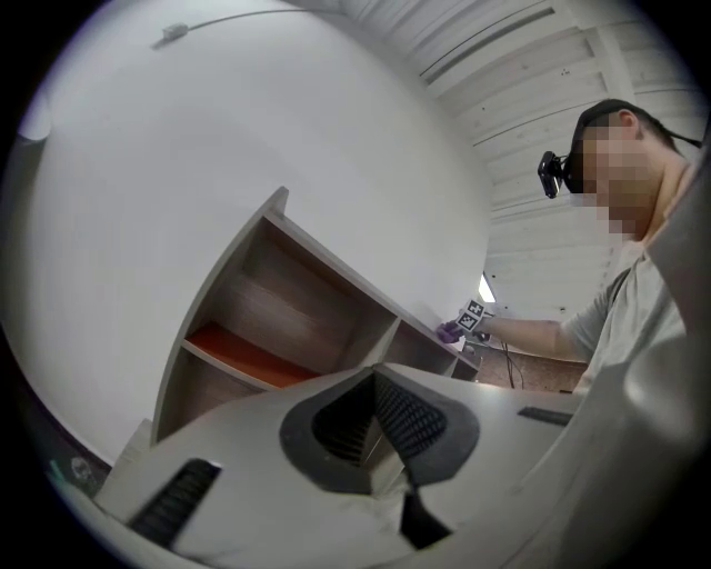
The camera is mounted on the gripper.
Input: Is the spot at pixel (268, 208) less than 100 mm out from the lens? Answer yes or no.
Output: no
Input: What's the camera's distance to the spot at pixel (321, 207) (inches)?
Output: 15.9 in
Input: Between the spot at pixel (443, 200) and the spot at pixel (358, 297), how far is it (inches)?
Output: 26.0 in
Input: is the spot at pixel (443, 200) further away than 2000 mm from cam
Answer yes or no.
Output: no
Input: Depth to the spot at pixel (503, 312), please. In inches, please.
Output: 124.2 in
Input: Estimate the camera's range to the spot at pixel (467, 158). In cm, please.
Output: 90.3 cm
